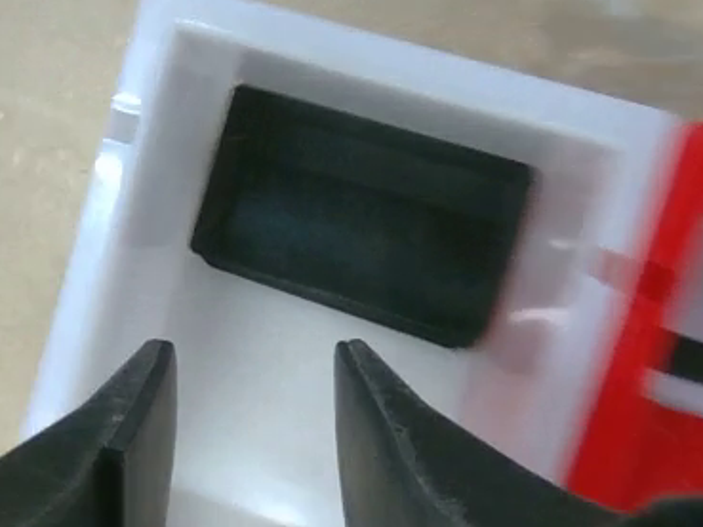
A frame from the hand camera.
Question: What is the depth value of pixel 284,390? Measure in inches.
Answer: It's roughly 10.4in from the lens.

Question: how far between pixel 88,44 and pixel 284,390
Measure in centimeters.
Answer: About 12.8cm, straight-line.

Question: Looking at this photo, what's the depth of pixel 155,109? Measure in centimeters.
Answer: I'd say 18.2cm.

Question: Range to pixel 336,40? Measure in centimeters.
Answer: 18.3cm from the camera.

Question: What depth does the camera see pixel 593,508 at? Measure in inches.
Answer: I'd estimate 3.1in.

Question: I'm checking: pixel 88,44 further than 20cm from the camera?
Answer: Yes.

